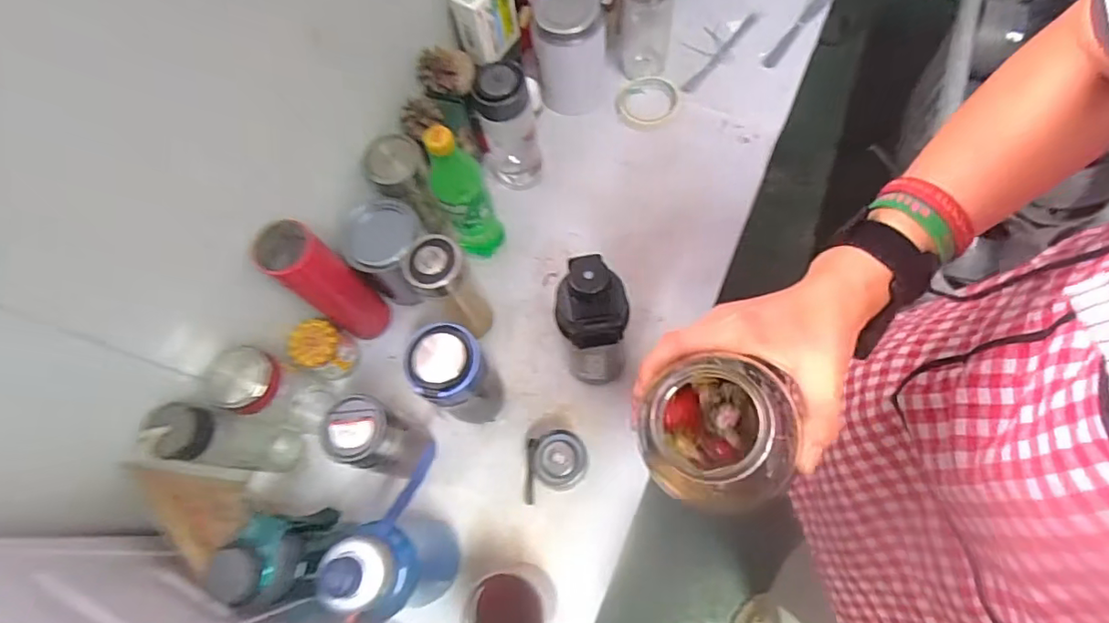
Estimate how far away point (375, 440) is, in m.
0.574
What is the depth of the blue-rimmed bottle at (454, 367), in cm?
62.5
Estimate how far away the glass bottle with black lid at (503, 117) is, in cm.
72.9
